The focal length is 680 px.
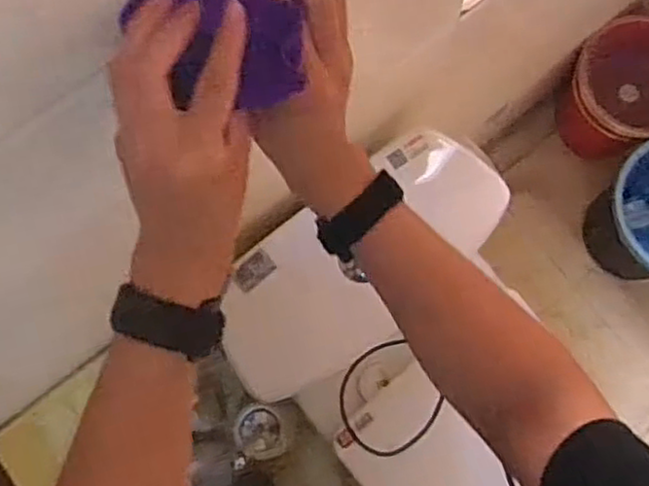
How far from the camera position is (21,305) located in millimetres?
598

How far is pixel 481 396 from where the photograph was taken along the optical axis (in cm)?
43.4

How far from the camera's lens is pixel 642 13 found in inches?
45.97

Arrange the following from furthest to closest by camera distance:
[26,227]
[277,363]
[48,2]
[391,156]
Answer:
[277,363]
[391,156]
[26,227]
[48,2]

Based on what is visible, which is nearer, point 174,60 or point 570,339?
point 174,60

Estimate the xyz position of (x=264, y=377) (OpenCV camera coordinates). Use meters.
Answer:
(-0.114, 0.259, 1.368)

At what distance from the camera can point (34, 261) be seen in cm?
59.0

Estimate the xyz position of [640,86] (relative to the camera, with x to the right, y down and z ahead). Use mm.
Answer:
(619, -305, 1282)

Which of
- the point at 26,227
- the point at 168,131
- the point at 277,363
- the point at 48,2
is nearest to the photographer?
the point at 48,2

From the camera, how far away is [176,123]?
1.115 ft

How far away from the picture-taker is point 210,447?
1.359 metres

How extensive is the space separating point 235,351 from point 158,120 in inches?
42.06

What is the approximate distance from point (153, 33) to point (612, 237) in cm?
124.7

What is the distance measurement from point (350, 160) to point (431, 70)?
0.382 meters

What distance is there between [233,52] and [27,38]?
9.4 cm

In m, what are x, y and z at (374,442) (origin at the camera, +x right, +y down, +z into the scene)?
(0.076, 0.297, 1.051)

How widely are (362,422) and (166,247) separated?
2.437 ft

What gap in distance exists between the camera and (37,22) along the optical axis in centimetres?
31.6

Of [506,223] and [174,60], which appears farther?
[506,223]

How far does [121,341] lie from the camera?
0.395 metres

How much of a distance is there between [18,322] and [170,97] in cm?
35.0

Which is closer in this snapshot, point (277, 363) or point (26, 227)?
point (26, 227)

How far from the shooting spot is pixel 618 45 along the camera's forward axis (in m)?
1.281
